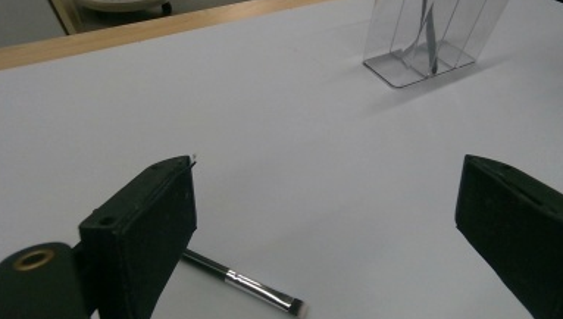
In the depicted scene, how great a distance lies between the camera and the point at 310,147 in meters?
0.26

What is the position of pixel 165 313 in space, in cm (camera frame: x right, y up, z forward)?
(-6.2, -8.3, 17.4)

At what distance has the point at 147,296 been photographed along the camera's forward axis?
0.07 m

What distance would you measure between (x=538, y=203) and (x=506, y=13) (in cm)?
51.6

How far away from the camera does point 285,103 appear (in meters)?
0.30

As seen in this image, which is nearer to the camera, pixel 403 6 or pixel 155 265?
pixel 155 265

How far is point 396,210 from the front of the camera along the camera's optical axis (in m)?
0.22

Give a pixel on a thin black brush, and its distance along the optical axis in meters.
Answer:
(243, 280), 0.185 meters

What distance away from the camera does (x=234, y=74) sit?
0.33 m

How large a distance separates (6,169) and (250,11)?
355 millimetres

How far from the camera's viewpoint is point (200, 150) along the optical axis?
25.5cm

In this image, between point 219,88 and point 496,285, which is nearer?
point 496,285

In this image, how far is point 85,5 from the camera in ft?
5.27

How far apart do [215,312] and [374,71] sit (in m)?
0.27

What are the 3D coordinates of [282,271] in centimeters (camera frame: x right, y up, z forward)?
(0.1, -6.6, 19.1)

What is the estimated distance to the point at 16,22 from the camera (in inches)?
43.64

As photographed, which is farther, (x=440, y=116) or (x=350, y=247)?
(x=440, y=116)

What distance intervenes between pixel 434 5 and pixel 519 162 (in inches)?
5.77
